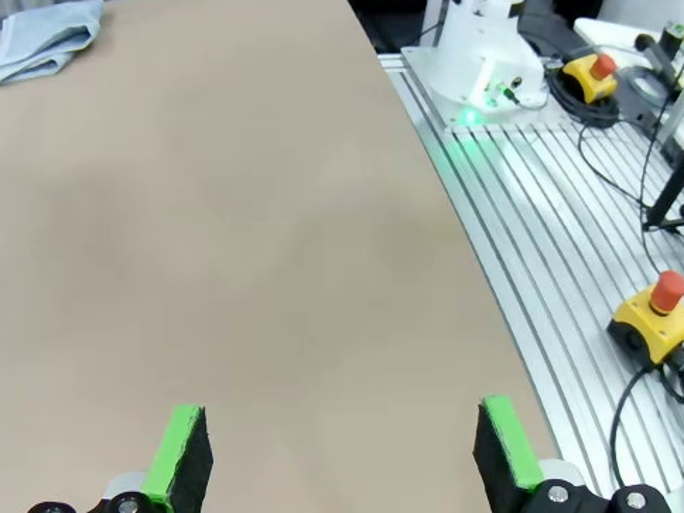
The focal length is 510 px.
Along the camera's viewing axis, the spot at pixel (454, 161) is 721 mm out.
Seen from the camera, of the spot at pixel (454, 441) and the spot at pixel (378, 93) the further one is the spot at pixel (378, 93).
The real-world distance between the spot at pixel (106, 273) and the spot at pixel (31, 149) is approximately 223 mm.
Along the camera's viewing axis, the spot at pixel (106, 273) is 398 mm out.
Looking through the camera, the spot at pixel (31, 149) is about 493 mm away.
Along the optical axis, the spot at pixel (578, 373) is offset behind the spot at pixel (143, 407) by 192 mm.
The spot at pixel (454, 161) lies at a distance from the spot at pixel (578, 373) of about 348 mm.
